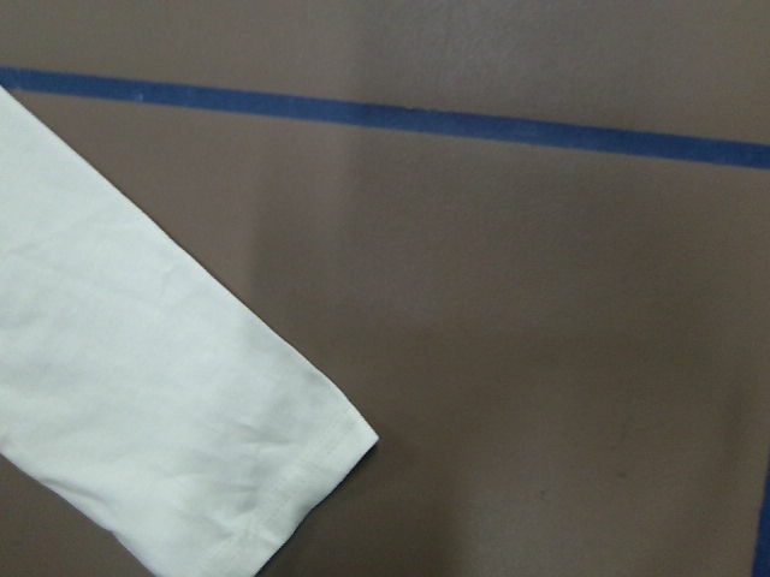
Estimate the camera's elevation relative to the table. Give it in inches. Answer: about 9.4in
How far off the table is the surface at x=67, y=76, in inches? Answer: about 0.0in
